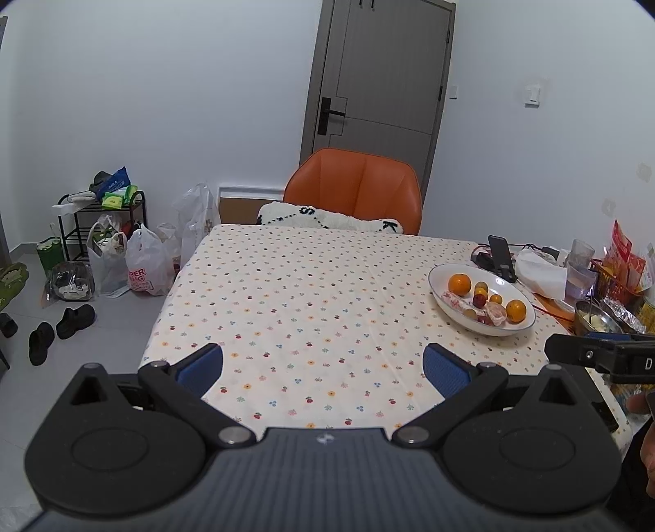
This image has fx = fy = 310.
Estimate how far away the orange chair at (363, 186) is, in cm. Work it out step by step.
True size ≈ 43.8 cm
Edges: (297, 169), (422, 202)
Size in pixels = √((422 − 297)² + (202 − 169)²) = 129 px
Distance from the camera = focal length × true size / size in pixels = 310 × 43.8 / 129 = 105.3 cm
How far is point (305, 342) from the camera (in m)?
0.371
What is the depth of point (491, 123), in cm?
126.2
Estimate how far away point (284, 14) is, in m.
1.290
